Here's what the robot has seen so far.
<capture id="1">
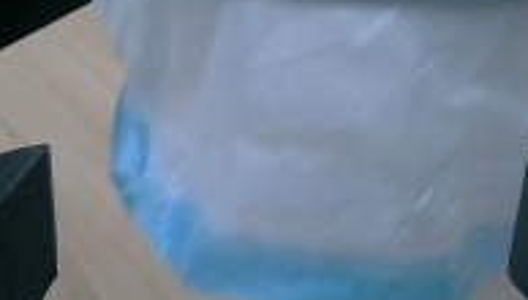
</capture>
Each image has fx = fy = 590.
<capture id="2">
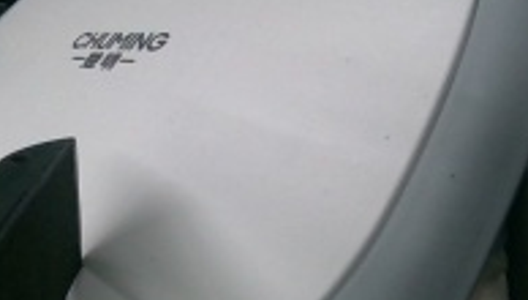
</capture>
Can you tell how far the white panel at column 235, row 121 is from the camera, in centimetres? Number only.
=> 11.7
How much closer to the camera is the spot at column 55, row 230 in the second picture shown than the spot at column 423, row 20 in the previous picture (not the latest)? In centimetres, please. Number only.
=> 7.5
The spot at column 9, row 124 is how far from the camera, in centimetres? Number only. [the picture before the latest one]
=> 51.7
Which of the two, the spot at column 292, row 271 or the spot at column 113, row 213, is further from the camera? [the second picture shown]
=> spot at column 113, row 213
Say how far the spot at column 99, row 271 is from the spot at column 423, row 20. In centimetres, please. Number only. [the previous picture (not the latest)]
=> 30.5
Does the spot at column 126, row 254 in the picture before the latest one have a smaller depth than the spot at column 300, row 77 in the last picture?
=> no
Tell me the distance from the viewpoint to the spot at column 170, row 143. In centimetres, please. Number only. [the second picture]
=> 12.2
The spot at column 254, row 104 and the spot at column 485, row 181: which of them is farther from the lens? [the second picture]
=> spot at column 254, row 104
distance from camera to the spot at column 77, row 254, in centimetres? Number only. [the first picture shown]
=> 40.7
